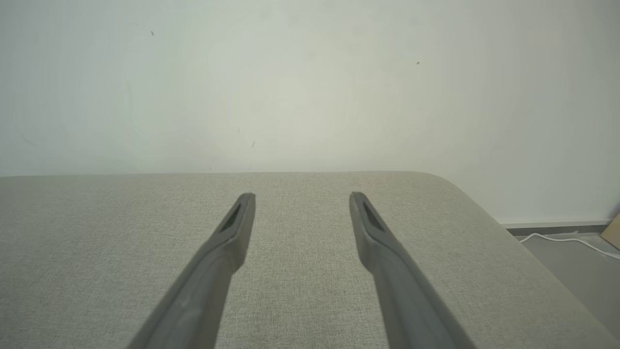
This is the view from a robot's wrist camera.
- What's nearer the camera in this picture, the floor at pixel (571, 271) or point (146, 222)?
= point (146, 222)
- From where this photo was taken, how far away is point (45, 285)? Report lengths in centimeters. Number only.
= 22.5
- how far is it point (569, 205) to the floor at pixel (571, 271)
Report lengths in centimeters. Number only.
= 26.3
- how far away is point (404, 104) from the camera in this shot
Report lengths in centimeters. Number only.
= 56.4
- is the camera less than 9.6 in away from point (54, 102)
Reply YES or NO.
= NO.
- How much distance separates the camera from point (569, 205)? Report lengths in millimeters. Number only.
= 754
